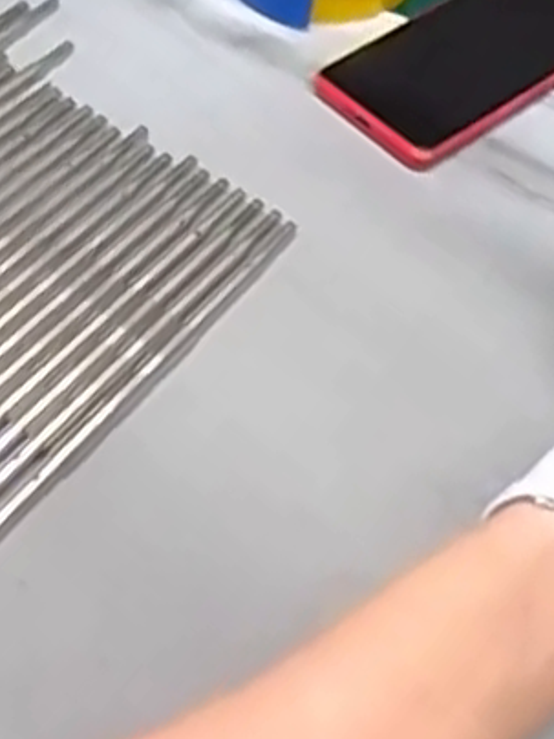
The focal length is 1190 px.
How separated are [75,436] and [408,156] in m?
0.195

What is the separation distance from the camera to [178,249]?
49.8 cm

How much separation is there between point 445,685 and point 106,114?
1.031 ft

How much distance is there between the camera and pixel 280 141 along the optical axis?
1.747 feet

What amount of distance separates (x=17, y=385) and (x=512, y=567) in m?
0.201

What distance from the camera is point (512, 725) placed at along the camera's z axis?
1.167ft

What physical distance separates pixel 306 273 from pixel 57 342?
0.106 metres

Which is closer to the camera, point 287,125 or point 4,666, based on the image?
point 4,666

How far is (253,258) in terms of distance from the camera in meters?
0.499

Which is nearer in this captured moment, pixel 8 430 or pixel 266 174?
pixel 8 430

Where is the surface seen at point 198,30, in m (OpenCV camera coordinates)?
(-0.039, -0.169, 0.580)

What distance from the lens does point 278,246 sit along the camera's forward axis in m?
0.505

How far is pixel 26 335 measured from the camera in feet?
1.527

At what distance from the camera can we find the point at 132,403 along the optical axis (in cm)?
45.6

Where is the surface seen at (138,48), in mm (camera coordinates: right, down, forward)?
(-69, -158, 573)

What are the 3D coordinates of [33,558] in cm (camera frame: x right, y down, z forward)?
(-8.4, 6.4, 42.8)

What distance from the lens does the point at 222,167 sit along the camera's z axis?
527 mm

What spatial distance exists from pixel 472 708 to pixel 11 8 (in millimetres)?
411

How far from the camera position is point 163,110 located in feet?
1.797

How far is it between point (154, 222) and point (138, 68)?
0.337ft
